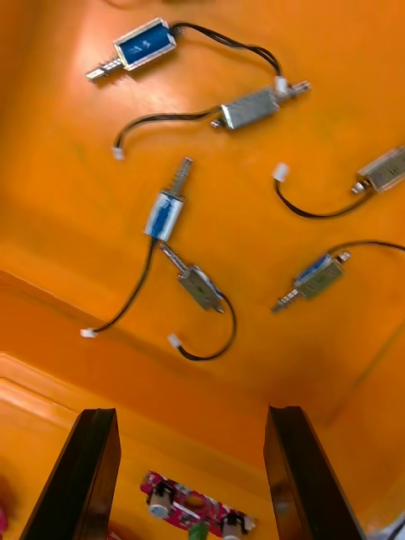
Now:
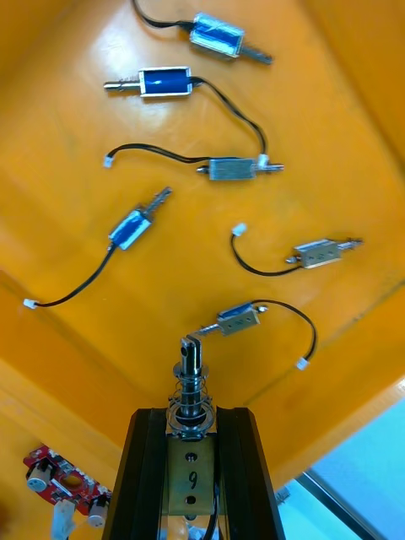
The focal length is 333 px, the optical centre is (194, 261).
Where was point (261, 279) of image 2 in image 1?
[331, 223]
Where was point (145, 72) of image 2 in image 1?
[121, 45]
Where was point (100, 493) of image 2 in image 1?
[227, 511]
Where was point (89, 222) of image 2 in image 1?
[123, 223]
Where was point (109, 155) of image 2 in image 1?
[115, 145]
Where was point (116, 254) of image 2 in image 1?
[159, 248]
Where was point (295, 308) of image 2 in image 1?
[385, 244]
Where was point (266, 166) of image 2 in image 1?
[288, 91]
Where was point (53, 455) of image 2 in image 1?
[165, 478]
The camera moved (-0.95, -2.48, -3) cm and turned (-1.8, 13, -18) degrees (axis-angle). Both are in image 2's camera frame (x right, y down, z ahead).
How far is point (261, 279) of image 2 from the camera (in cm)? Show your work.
In image 1: (331, 223)
Lens distortion: small
Corrected for the turn = (331, 223) rotated by (1.8, -13, 18) degrees = (256, 245)
Parallax in y = 245 - 279 = -34 px
Pixels from centre = 245 - 261 = -16 px
Depth = (focal length × move down - pixels from centre × move ahead) / parallax = (333 × (-2.48) - (-16) × (-3)) / (-34) = (-825.84 - 48) / (-34) = -873.84 / (-34) = 25.7 cm
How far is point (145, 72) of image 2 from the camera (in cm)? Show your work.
In image 1: (121, 45)
Lens distortion: small
Corrected for the turn = (121, 45) rotated by (1.8, -13, 18) degrees = (116, -8)
Parallax in y = -8 - 72 = -80 px
Pixels from centre = -8 - 261 = -269 px
Depth = (focal length × move down - pixels from centre × move ahead) / parallax = (333 × (-2.48) - (-269) × (-3)) / (-80) = (-825.84 - 807) / (-80) = -1632.84 / (-80) = 20.4 cm
